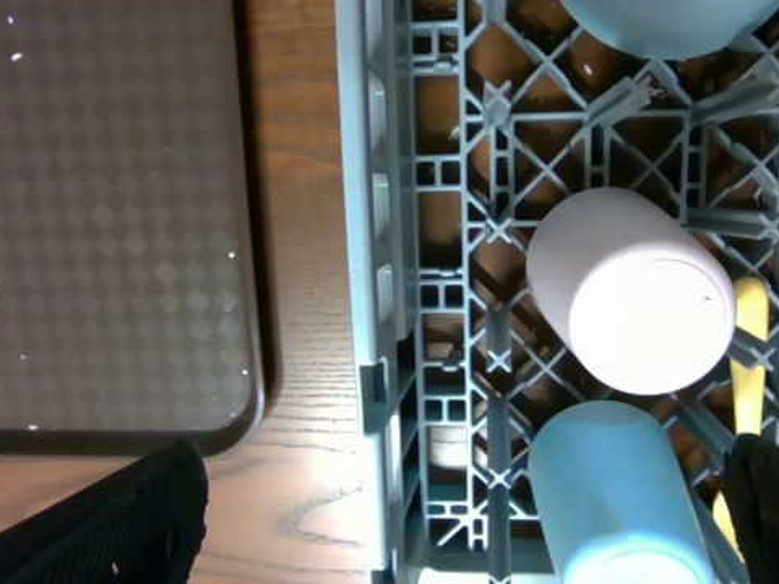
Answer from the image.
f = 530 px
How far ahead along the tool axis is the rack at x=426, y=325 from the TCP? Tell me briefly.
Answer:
19.6 cm ahead.
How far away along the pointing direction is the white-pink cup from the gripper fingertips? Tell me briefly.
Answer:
8.8 cm along the approach axis.
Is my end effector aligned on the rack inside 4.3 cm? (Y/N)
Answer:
N
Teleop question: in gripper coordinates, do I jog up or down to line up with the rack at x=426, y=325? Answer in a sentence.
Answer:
You'd move down.
